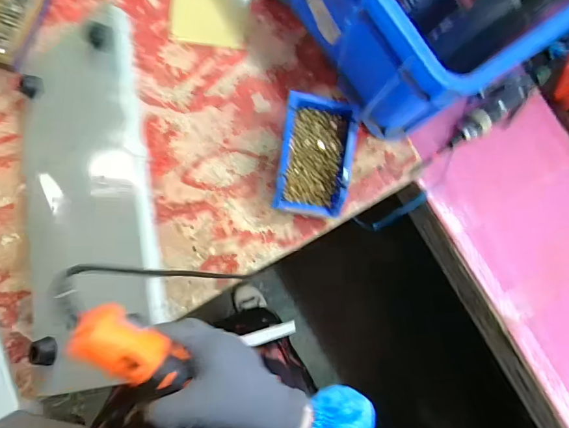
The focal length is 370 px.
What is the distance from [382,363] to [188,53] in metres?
1.141

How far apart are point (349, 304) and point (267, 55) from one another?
0.992 meters

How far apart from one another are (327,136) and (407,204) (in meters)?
0.217

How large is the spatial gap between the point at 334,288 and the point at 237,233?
0.919 metres

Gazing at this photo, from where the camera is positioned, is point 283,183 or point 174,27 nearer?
point 283,183

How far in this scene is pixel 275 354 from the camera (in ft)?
2.124

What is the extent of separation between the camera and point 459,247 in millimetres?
613

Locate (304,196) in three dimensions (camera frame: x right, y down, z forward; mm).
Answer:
(28, -25, 538)

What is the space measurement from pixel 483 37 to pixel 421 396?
1.068m

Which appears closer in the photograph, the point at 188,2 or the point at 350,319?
the point at 188,2

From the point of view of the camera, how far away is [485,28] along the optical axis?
429mm

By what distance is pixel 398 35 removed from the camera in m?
0.415

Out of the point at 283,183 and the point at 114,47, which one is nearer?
the point at 114,47

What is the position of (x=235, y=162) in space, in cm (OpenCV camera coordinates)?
(-7.5, -7.8, 56.2)

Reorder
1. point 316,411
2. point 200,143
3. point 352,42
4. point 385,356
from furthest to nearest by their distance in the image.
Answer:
point 385,356 → point 200,143 → point 352,42 → point 316,411

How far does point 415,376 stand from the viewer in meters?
1.148

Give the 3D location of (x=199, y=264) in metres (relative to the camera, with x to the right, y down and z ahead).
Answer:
(-0.124, 0.074, 0.538)

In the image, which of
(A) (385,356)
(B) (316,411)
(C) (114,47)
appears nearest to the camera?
(B) (316,411)

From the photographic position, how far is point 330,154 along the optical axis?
533 millimetres

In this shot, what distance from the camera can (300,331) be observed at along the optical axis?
129.4 cm

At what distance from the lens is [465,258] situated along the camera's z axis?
0.612 m

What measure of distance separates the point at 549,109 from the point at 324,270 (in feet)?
3.078

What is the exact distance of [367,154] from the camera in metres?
0.575
